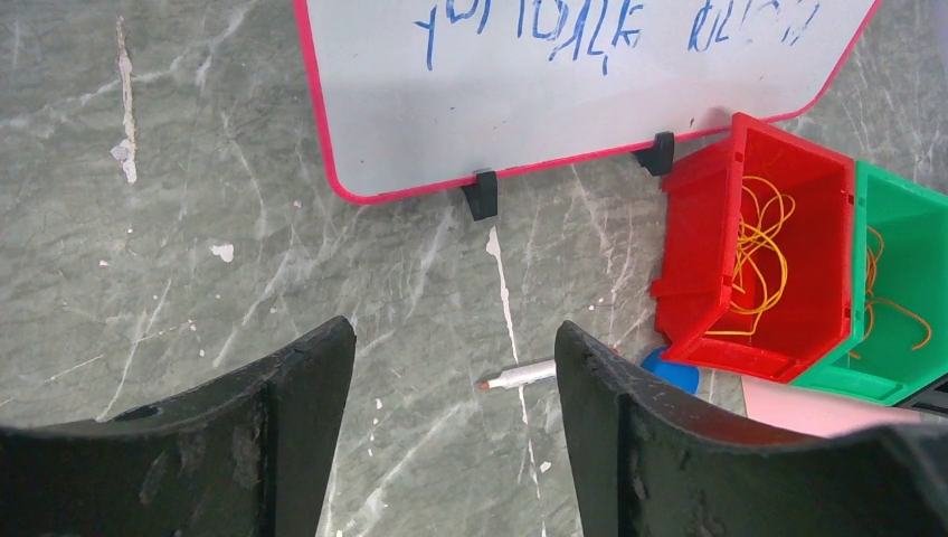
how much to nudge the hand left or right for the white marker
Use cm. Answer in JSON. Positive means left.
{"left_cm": -4.2}

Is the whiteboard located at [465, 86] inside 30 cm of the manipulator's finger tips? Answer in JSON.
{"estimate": true}

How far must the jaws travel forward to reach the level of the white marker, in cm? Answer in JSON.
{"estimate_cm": 7.7}

